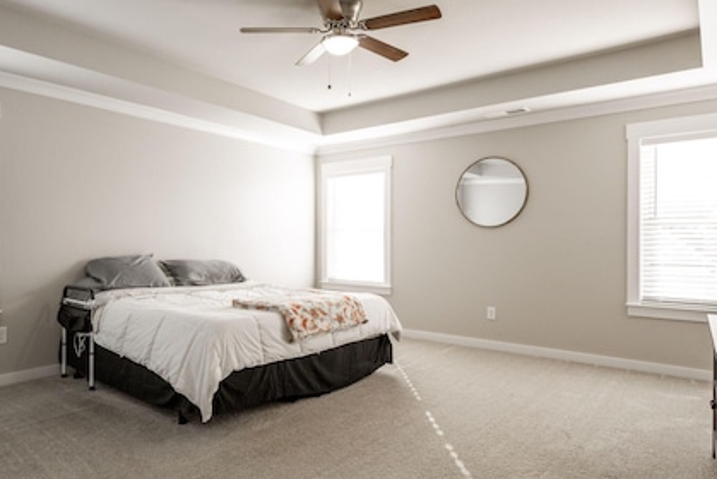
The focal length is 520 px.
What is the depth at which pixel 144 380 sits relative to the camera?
3310mm

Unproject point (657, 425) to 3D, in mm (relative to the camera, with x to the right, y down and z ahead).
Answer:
(1802, 1140, 3467)

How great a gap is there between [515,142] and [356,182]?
1978 mm

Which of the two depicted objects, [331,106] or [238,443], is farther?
[331,106]

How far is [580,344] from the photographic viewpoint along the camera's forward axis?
5.08m

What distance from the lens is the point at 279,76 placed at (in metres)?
4.64

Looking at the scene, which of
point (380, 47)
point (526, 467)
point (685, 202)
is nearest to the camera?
point (526, 467)

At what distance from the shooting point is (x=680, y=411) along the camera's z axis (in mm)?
3751

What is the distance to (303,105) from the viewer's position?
18.7ft

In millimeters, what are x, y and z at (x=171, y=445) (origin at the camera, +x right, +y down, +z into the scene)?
(-1027, 1130, 2735)

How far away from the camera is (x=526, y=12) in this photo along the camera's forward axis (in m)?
3.61

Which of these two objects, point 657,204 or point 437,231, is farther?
point 437,231

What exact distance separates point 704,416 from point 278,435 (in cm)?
274

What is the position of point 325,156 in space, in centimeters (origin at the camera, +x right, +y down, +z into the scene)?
(-45, -108, 678)

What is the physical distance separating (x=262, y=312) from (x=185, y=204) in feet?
7.28

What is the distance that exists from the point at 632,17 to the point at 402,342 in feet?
11.5

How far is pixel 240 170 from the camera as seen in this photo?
5.80m

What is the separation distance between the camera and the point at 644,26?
3.93 meters

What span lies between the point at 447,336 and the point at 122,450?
384 centimetres

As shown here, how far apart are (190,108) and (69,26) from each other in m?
1.40

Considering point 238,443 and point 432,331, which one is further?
point 432,331

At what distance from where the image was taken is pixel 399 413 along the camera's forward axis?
11.4 feet

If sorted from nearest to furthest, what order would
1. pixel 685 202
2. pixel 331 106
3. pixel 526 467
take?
pixel 526 467 → pixel 685 202 → pixel 331 106
